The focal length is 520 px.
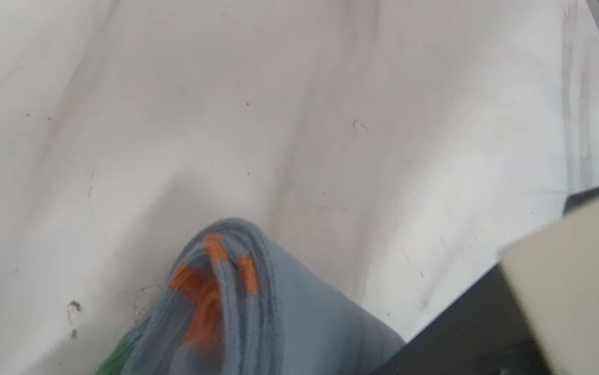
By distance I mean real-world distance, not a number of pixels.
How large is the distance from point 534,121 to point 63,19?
36.4 cm

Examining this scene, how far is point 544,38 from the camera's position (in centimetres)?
48.0

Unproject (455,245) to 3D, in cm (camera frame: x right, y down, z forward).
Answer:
(8.0, 2.8, 30.1)

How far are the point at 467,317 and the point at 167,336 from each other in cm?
7.7

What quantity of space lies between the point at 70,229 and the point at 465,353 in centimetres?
10.8

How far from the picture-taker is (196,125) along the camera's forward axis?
18.2 centimetres

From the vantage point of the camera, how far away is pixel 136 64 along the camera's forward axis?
16.6 centimetres

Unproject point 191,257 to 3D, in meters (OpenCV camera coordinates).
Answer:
(-0.033, 0.019, 0.151)

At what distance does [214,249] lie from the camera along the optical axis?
14.5 cm

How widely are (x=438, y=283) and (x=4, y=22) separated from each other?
22.9 centimetres

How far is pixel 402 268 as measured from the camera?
0.856 feet

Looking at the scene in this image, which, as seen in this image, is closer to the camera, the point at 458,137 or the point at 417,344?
the point at 417,344

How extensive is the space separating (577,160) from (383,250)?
0.289 metres

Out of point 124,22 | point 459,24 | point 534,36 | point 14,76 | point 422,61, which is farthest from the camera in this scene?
point 534,36

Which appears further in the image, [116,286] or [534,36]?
[534,36]

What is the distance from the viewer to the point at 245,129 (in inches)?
7.88

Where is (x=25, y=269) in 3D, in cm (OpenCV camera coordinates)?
(-7.4, 2.1, 12.8)

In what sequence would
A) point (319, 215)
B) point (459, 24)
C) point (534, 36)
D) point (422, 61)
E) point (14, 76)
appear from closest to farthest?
point (14, 76), point (319, 215), point (422, 61), point (459, 24), point (534, 36)

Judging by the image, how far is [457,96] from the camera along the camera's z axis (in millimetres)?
340

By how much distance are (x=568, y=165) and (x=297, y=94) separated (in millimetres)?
307

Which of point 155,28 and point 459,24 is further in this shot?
point 459,24

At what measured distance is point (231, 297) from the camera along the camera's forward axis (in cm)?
13.4

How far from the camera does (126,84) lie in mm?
162
